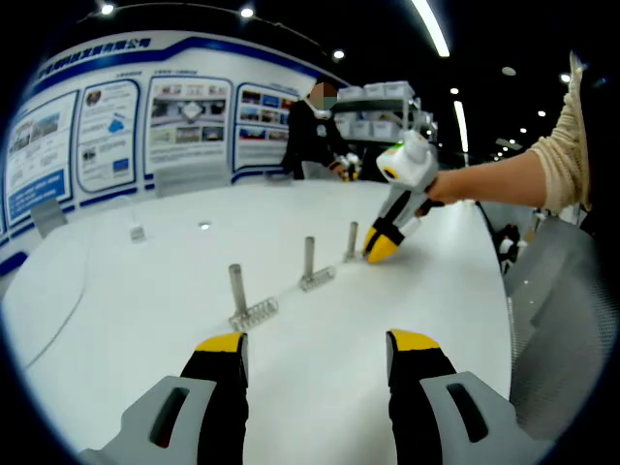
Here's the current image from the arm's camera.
Q1. camera to the spot at pixel column 365, row 198 distance pls
A1. Approximately 3 feet.

Q2. Do you think the spot at pixel column 263, row 78 or the spot at pixel column 479, row 191 is closer to the camera?
A2. The spot at pixel column 479, row 191.

Q3. quick q: the spot at pixel column 202, row 137 farther from cam than the spot at pixel column 159, row 132?
A3. Yep.

Q4. Can you tell if the spot at pixel column 265, row 78 is more than 10 feet away from the camera?
A4. Nope.

Q5. Tell me if the spot at pixel column 465, row 257 is beyond 2.7 feet from the camera.
A5. Nope.

Q6. What's the 3D distance the spot at pixel column 263, row 78 to the spot at pixel column 465, row 257?
A6. 9 feet or so.

